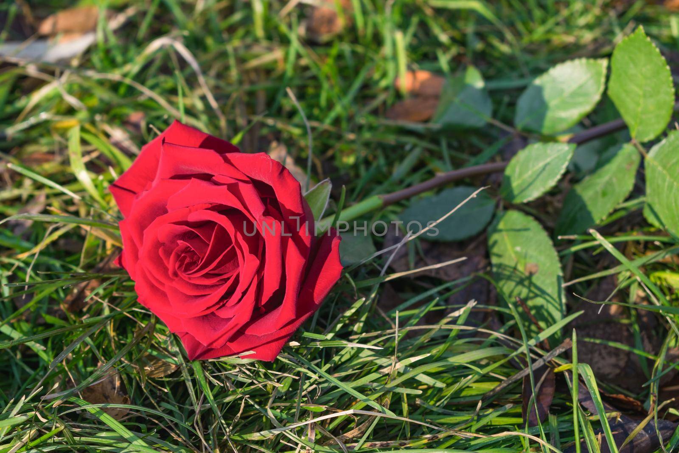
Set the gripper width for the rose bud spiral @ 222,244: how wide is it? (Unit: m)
I'd say 0.089 m.
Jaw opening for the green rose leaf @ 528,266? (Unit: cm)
Around 3.0 cm, I'd say.
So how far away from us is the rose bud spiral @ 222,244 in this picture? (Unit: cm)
26.5 cm or so.
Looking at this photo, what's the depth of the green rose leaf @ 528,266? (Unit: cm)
The green rose leaf @ 528,266 sits about 32.8 cm away.
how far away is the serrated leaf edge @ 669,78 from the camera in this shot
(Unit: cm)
Approximately 31.0 cm.
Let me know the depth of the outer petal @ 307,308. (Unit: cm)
Estimated at 26.8 cm.
